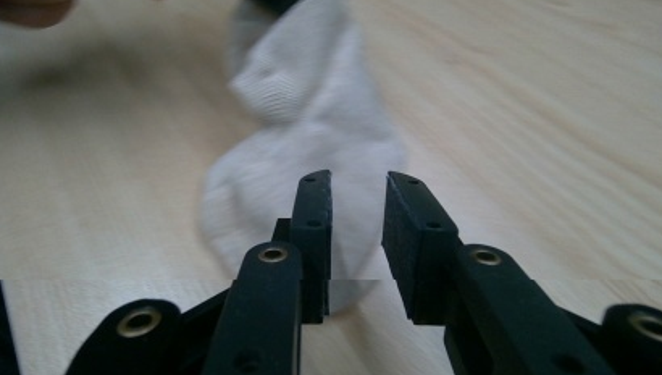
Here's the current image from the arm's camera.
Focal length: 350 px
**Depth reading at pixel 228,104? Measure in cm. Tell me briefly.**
Around 18.8 cm.

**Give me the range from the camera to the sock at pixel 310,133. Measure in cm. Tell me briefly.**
Close to 15.9 cm.

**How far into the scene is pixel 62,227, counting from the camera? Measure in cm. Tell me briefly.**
14.6 cm, roughly.

